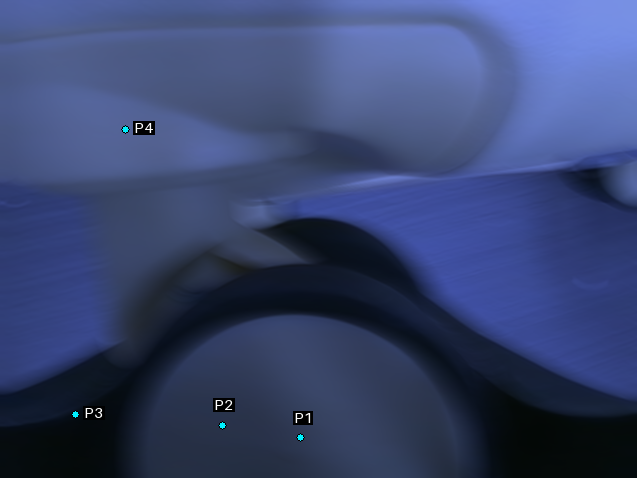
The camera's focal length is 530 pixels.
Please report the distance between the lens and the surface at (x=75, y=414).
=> 61mm
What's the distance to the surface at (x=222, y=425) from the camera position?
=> 74mm
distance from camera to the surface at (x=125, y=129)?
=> 79mm
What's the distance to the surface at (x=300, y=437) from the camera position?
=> 75mm
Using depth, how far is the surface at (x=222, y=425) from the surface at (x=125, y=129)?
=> 46mm
